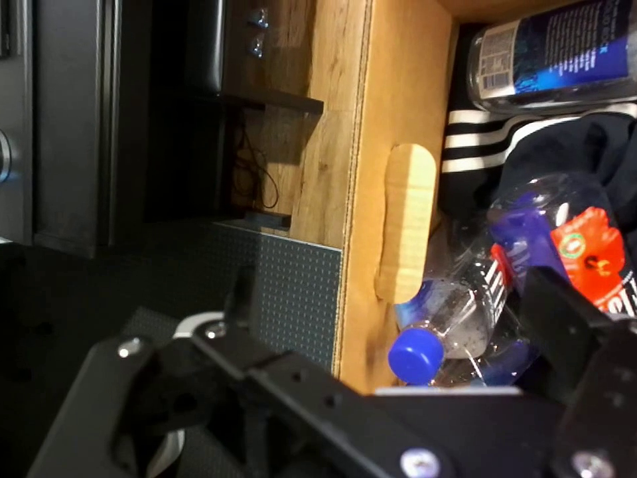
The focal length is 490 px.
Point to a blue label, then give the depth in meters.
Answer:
[572, 56], 0.294 meters

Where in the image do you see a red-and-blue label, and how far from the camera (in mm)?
[592, 259], 309 mm

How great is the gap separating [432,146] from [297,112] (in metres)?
1.310

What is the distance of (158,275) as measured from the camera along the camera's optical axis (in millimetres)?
1946

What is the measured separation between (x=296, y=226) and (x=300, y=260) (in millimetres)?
123

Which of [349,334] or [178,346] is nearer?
[178,346]

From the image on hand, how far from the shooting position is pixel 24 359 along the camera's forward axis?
2.496 meters

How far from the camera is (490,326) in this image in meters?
0.326

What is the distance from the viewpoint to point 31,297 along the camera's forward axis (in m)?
2.403

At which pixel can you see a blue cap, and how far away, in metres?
[415, 357], 0.294 metres

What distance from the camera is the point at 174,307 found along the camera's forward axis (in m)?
1.925

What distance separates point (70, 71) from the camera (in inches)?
38.06

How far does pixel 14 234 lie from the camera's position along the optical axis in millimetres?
1077

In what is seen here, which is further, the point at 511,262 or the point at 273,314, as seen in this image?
the point at 273,314

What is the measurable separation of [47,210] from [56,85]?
26.3 cm

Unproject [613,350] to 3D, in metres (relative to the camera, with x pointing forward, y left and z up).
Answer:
(0.106, -0.063, -0.024)

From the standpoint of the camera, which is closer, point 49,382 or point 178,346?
point 178,346

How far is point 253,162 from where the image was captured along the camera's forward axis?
5.676 ft

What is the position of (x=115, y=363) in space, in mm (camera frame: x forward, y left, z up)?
(100, 42, -26)
